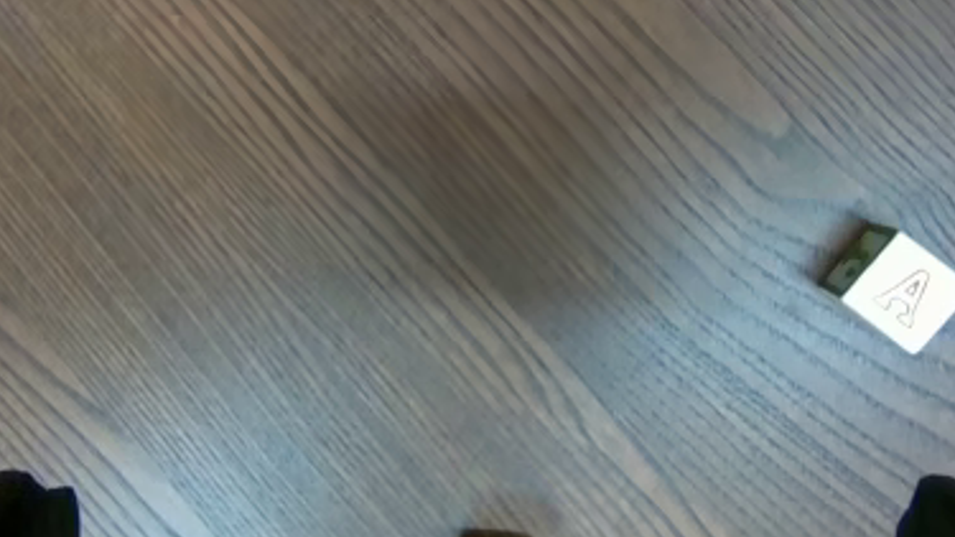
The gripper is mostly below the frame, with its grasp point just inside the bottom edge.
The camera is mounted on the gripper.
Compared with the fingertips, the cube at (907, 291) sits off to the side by 15.1 centimeters to the right.
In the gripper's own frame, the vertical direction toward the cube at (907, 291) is down.
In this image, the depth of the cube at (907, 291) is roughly 27.3 centimeters.
